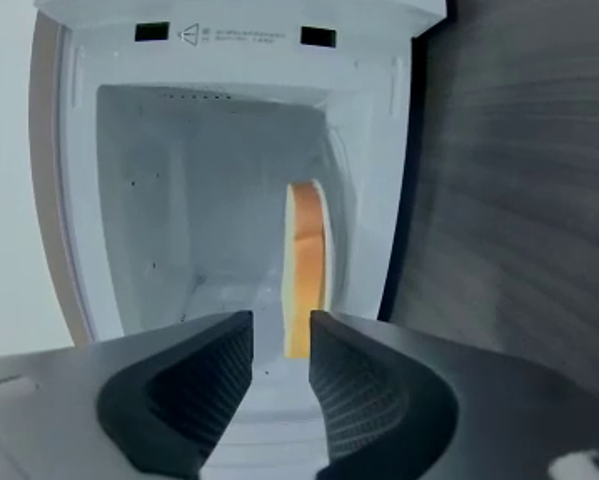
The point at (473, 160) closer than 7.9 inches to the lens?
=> yes
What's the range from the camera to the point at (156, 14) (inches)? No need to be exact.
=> Approximately 4 inches.
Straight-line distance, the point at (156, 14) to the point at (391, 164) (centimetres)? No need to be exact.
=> Around 18 centimetres, point to point.
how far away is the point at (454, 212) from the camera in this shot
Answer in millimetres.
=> It's about 140 millimetres away.
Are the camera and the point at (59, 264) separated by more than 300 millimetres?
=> no
